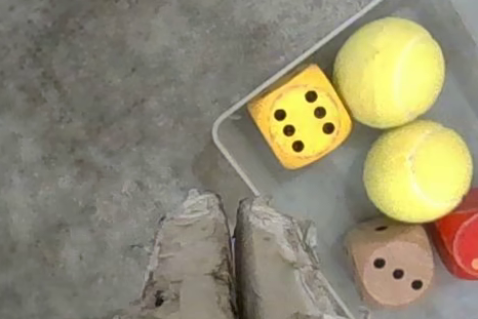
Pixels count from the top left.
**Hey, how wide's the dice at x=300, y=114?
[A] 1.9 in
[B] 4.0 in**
[A]

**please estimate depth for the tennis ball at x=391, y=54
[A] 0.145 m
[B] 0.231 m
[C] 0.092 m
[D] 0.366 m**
[D]

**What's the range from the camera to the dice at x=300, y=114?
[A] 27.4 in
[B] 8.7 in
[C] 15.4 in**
[C]

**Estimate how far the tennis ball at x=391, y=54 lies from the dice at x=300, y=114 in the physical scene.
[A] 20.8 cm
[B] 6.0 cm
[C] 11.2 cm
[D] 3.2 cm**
[B]

